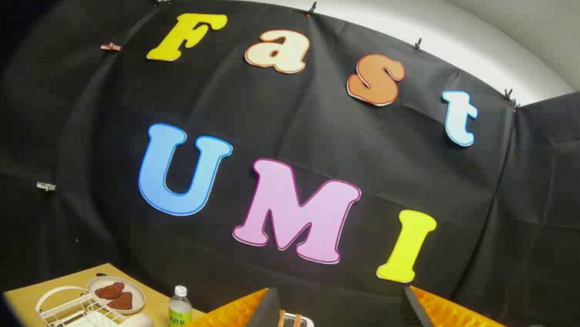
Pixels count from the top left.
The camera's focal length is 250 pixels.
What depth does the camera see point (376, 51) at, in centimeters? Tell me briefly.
Point (376, 51) is at a depth of 85.6 cm.
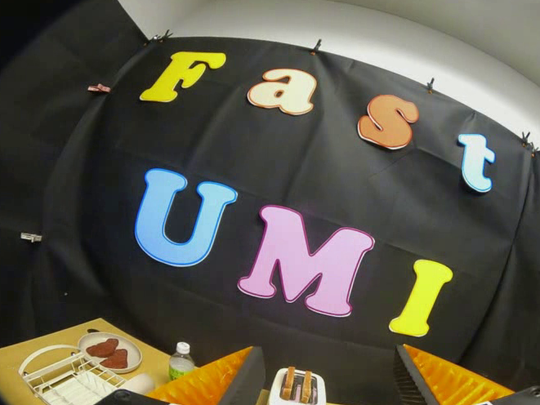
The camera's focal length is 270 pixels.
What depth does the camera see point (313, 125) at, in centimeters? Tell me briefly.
Point (313, 125) is at a depth of 83.4 cm.
